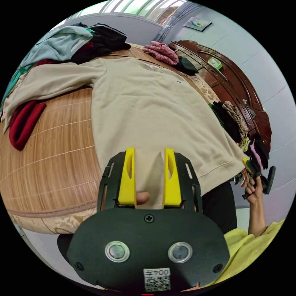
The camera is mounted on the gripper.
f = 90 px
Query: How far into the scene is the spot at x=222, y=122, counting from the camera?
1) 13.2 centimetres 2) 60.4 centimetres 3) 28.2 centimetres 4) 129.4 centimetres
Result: 2) 60.4 centimetres
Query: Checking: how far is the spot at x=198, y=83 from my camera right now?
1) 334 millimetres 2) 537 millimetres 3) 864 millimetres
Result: 3) 864 millimetres
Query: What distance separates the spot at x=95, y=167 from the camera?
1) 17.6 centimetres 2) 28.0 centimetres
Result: 1) 17.6 centimetres
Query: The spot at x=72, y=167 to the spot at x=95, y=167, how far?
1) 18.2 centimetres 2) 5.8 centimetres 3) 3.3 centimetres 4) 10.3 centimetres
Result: 2) 5.8 centimetres
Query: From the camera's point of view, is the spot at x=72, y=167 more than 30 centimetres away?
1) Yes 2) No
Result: 2) No
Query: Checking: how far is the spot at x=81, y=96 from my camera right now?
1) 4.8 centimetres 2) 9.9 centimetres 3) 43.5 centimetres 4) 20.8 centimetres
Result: 4) 20.8 centimetres
